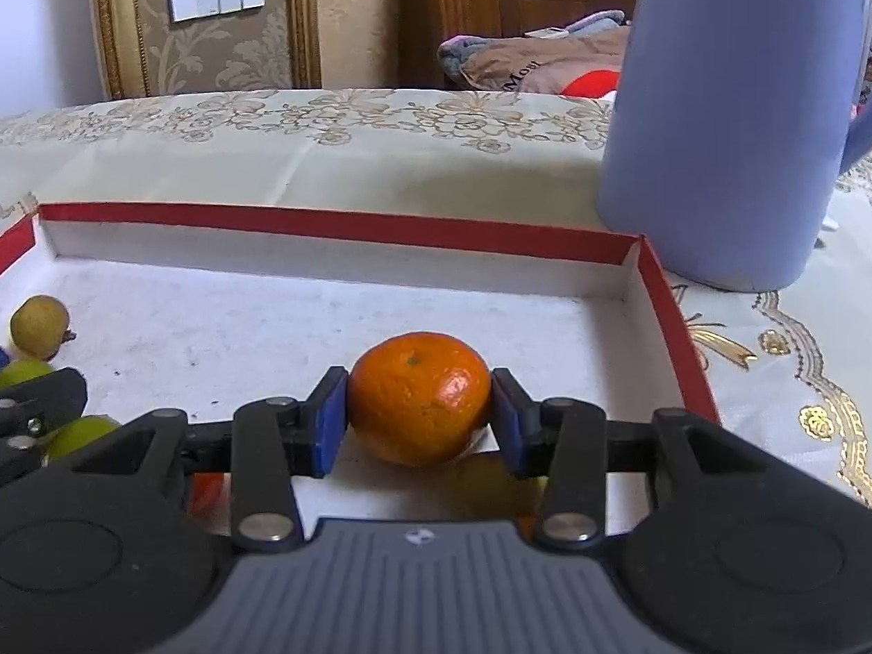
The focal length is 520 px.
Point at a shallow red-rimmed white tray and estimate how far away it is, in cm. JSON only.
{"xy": [203, 309], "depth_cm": 21.9}
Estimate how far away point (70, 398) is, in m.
0.13
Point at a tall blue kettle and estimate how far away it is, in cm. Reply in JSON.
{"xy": [731, 143], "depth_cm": 21.5}
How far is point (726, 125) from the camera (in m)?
0.21
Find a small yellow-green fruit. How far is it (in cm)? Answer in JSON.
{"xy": [41, 321], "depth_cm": 18.0}
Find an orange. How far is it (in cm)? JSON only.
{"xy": [418, 390], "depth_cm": 12.4}
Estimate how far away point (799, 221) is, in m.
0.22
